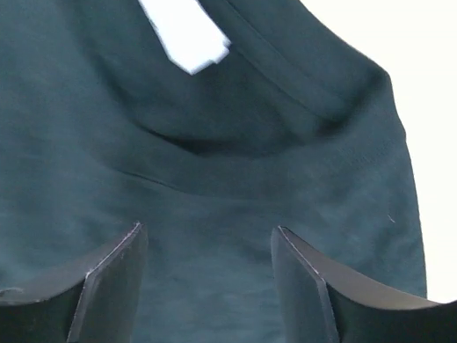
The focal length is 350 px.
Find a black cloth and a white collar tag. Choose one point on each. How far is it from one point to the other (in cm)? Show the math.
Black cloth: at (69, 132), depth ~ 17.0 cm
White collar tag: at (195, 44), depth ~ 14.3 cm
Difference across the image ~ 7.1 cm
Depth difference = 17.0 - 14.3 = 2.7 cm
Total distance = sqrt(difference across the image**2 + depth difference**2) = sqrt(7.1**2 + 2.7**2) = 7.6 cm
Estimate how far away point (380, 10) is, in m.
0.127
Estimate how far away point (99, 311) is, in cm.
9.0
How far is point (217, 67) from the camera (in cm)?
14.5
